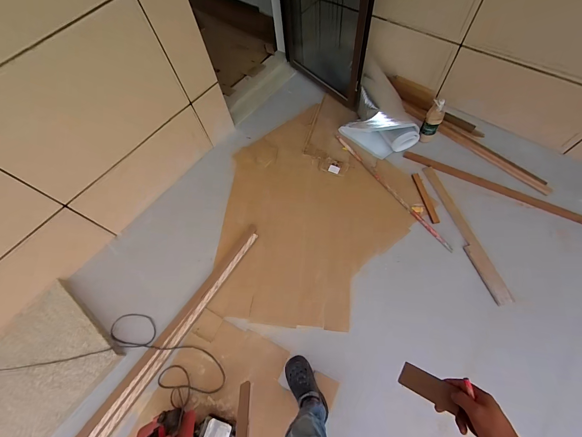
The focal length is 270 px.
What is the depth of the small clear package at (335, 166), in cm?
182.0
